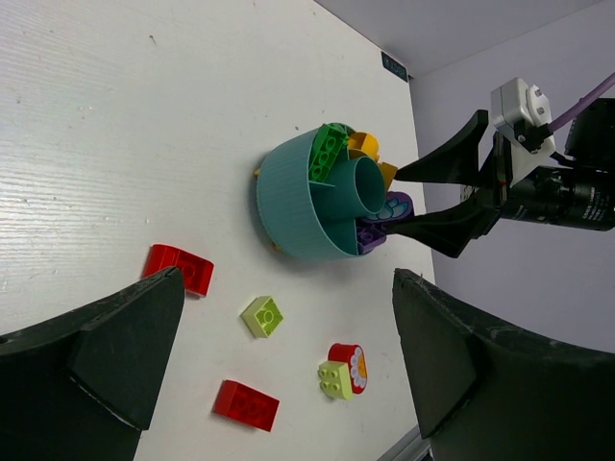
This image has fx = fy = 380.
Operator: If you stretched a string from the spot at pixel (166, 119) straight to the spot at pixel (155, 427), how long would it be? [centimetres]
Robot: 27.8 centimetres.
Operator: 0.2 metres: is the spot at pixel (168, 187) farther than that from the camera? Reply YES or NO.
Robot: YES.
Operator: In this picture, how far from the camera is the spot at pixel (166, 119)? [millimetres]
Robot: 361 millimetres.
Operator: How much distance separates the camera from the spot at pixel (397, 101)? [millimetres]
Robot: 750 millimetres.
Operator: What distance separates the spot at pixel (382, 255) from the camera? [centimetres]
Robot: 63.2 centimetres.
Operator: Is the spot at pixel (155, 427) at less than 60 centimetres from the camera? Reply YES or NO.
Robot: YES.
